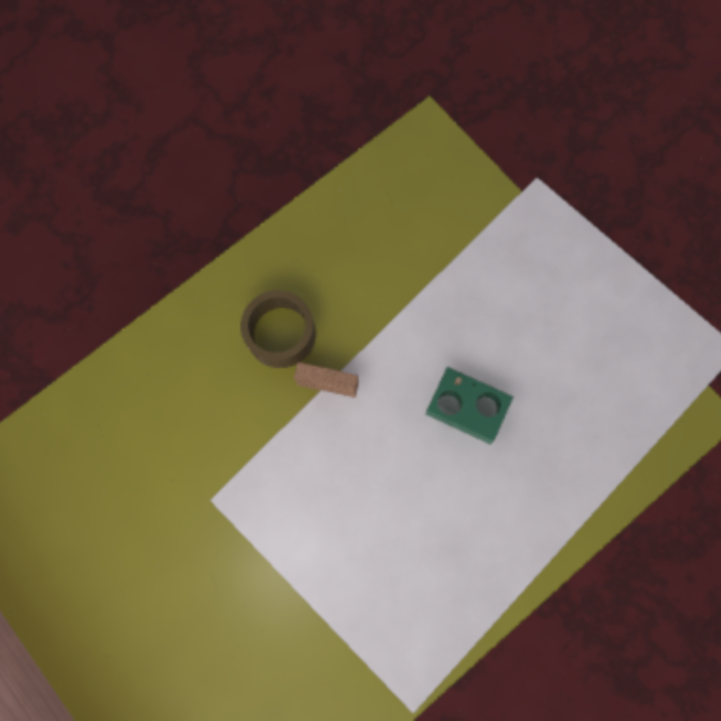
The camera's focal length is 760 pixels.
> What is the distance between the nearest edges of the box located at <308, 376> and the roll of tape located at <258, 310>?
1.1cm
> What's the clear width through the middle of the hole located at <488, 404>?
3.3cm
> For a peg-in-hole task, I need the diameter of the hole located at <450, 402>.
3.3cm
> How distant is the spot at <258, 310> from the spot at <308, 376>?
12.2cm
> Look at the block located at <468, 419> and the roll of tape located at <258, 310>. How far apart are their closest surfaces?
17.8cm
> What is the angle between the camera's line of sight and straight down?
14 deg
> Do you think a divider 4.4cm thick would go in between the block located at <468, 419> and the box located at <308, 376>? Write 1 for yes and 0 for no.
1
